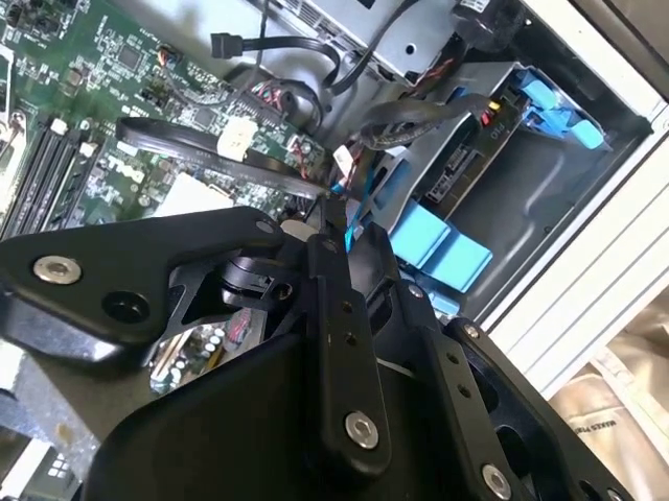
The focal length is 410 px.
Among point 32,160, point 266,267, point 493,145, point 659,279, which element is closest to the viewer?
point 266,267

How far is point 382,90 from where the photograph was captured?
30.9cm

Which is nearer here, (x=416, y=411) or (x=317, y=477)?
(x=317, y=477)

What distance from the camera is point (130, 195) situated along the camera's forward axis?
1.005 feet

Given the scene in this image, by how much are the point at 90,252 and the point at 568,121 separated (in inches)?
7.77

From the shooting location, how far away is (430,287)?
0.701ft

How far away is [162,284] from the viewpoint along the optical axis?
0.246 feet

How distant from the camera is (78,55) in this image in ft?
0.877

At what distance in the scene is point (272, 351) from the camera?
0.265 ft

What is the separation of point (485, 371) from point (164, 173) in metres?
0.271

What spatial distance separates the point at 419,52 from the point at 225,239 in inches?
6.89

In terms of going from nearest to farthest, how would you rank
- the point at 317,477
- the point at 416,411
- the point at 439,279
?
the point at 317,477
the point at 416,411
the point at 439,279

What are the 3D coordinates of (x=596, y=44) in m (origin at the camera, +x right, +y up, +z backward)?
(0.103, 0.080, -0.159)

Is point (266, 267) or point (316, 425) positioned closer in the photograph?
point (316, 425)

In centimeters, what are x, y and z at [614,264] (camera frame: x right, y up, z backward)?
(28.1, -1.5, -41.0)

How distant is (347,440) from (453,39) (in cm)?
22.0

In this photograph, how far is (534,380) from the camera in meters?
0.466

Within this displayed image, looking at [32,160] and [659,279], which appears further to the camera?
[659,279]

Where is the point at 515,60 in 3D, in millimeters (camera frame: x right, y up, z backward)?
(84, 87, -188)

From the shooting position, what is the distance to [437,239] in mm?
200

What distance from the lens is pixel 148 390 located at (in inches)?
2.61

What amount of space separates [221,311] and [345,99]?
0.248 metres

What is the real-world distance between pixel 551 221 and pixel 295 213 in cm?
17.9
